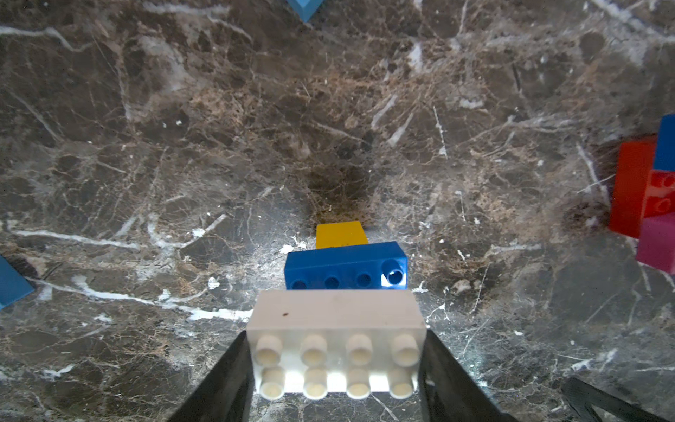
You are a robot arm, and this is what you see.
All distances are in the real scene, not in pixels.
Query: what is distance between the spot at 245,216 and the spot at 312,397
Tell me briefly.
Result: 12 cm
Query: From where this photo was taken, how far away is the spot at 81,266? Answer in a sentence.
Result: Its depth is about 17 cm.
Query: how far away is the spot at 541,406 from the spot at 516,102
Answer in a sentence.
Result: That's roughly 28 cm.
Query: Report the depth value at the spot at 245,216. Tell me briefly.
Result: Looks like 17 cm.
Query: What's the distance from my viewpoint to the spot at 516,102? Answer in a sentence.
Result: That's 16 cm.
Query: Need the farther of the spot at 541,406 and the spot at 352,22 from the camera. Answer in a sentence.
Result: The more distant is the spot at 541,406.
